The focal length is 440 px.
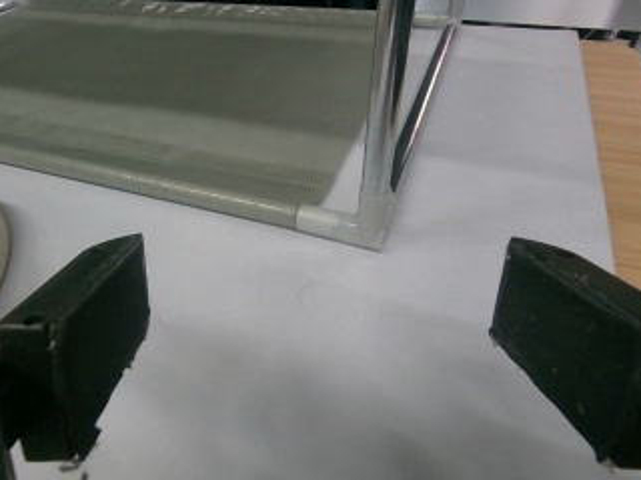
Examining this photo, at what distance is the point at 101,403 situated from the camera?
0.073 m

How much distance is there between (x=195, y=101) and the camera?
0.276 metres

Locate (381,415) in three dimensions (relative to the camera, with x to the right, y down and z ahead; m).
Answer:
(0.018, 0.052, 0.132)

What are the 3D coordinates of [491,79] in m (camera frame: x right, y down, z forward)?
(0.114, -0.109, 0.304)

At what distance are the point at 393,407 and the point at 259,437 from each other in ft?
0.135

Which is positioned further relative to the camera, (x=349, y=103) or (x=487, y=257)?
(x=349, y=103)

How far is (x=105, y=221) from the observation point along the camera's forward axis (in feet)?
0.632

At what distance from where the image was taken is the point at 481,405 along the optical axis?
13.5cm

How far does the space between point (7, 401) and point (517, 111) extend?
0.285m

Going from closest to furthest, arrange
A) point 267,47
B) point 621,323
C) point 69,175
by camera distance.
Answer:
point 621,323 < point 69,175 < point 267,47

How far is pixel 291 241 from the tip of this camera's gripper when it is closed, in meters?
0.074

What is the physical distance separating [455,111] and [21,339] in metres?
0.261

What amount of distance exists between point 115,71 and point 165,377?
26.9cm

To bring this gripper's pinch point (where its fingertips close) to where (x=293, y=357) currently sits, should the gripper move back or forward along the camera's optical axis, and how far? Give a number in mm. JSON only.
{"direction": "forward", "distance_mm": 32}

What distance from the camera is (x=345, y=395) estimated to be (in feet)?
0.446

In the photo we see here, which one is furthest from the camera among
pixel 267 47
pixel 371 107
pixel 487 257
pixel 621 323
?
pixel 267 47

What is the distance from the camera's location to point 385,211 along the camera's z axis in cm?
17.1

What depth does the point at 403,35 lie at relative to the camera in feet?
0.426

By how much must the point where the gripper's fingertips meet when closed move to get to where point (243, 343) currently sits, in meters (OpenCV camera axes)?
(-0.024, 0.029, 0.036)

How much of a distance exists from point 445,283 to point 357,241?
3.7cm

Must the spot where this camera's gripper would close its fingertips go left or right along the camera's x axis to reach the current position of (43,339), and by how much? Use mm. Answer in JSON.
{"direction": "left", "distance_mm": 38}

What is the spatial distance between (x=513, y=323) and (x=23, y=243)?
0.633 feet

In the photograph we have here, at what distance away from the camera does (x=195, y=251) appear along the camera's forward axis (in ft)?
0.589

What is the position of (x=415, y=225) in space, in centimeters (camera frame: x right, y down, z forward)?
(4.1, -0.7, 19.4)

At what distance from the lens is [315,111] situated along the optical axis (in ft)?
0.864

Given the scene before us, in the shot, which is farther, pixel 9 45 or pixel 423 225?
pixel 9 45

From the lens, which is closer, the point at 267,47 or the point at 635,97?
the point at 635,97
